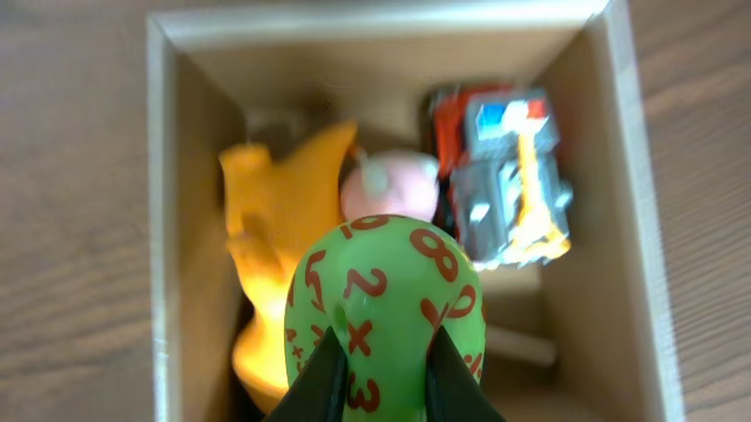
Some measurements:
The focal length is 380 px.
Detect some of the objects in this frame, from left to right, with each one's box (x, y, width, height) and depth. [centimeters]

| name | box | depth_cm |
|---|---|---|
| orange toy | [219, 123, 138, 290] | 18.8 |
| pink ball | [340, 151, 99, 71] | 19.6 |
| white stick | [486, 326, 71, 41] | 23.5 |

